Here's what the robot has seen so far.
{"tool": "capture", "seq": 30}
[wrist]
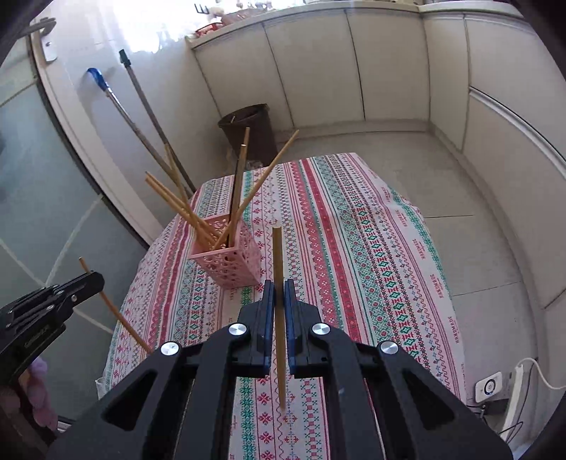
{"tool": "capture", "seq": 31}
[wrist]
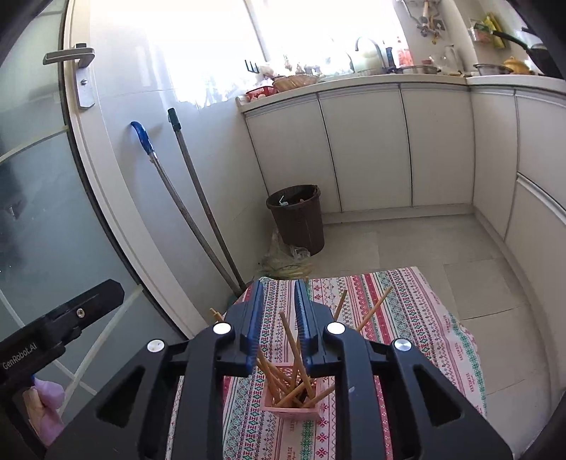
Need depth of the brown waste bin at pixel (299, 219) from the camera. 93.2 cm
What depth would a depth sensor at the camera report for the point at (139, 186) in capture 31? 48.2 cm
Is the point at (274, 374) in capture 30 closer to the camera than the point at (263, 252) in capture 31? Yes
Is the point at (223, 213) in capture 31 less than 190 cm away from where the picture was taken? Yes
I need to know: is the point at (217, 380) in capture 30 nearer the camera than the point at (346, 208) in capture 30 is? Yes
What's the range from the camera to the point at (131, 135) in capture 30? 53.6 cm
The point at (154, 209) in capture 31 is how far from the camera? 53.0 cm
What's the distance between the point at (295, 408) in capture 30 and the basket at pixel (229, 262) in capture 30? 20.9 cm
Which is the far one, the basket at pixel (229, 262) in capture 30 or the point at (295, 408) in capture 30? The basket at pixel (229, 262) in capture 30
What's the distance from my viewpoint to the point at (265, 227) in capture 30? 40.5 cm
